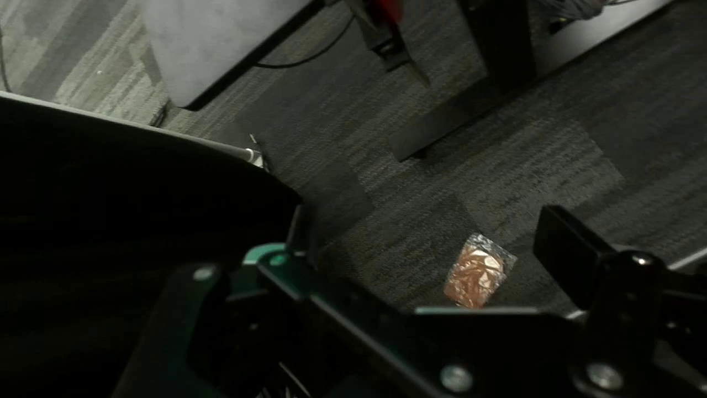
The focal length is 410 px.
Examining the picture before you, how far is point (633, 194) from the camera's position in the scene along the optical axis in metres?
0.91

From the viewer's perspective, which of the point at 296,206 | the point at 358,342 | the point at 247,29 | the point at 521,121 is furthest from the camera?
the point at 296,206

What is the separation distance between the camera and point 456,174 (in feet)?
3.53

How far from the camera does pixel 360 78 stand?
120.8 centimetres

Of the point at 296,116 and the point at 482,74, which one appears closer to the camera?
the point at 482,74

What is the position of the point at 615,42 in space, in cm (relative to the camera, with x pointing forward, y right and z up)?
(91.8, 58.8, 35.7)

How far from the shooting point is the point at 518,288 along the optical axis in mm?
1012

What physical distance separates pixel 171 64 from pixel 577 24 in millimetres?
878

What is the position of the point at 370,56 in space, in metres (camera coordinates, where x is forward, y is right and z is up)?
(1.197, 0.044, 0.425)

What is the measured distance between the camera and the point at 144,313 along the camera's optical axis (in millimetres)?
642

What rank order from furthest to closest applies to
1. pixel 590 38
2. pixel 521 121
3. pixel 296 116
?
pixel 296 116 > pixel 521 121 > pixel 590 38

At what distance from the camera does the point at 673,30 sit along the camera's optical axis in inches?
34.30

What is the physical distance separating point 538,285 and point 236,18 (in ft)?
3.04

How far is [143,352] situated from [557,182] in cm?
103.9

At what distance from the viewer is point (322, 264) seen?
4.094 ft

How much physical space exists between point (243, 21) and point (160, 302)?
29.2 centimetres

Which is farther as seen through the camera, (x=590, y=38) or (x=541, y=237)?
(x=590, y=38)

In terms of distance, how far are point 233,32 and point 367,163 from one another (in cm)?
86.7

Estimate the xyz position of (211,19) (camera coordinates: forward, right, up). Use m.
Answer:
(0.346, -0.122, 0.155)

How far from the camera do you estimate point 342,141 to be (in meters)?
1.23

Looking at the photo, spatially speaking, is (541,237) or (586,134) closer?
(541,237)

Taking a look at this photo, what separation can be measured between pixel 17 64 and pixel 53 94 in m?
0.42

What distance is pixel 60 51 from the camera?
2001mm
